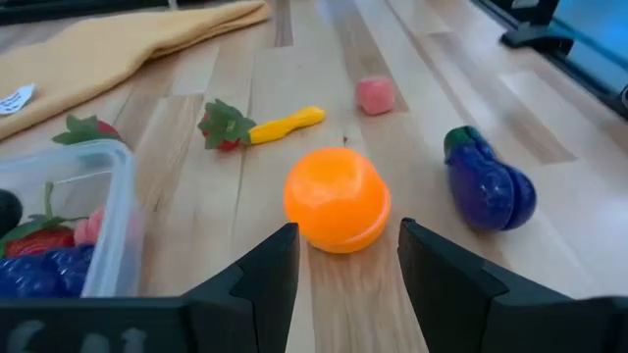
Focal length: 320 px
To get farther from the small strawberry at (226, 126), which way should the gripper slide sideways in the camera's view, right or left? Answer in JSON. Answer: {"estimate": "right"}
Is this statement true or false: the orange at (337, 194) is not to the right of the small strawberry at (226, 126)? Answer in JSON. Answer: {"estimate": "false"}
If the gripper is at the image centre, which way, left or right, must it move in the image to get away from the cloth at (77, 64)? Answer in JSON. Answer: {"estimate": "right"}
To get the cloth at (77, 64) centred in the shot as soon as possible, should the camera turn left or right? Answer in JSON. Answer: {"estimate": "left"}
